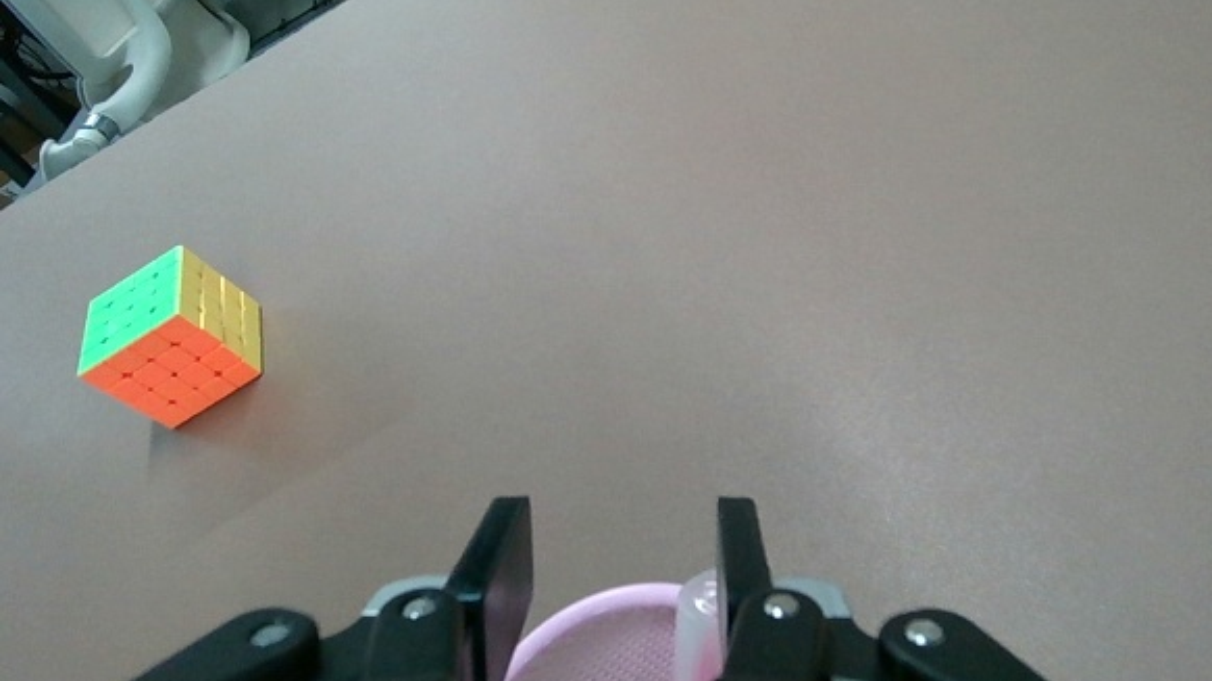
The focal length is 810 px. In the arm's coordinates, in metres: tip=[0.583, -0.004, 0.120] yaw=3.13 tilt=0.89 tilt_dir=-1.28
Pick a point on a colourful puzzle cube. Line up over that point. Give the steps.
Colourful puzzle cube: at (173, 344)
Where the gripper would land: (657, 609)
Offset right in the picture ≈ -0.282 m
Offset up in the picture ≈ 0.187 m
Picture right, in the arm's axes = (cos(yaw), sin(yaw)) = (cos(3.13), sin(3.13)) = (-1.000, 0.012)
Picture up, in the arm's axes = (-sin(yaw), cos(yaw)) = (-0.012, -1.000)
Move = offset right × picture right + offset up × picture up = -0.282 × (-1.000, 0.012) + 0.187 × (-0.012, -1.000) = (0.280, -0.190) m
Target = tip + move = (0.583, -0.004) + (0.280, -0.190) = (0.863, -0.194) m
Length of the move = √(0.280² + (-0.190)²) = 0.338 m
Lined up before moving (within 0.02 m)? 0.338 ≥ 0.02, so no
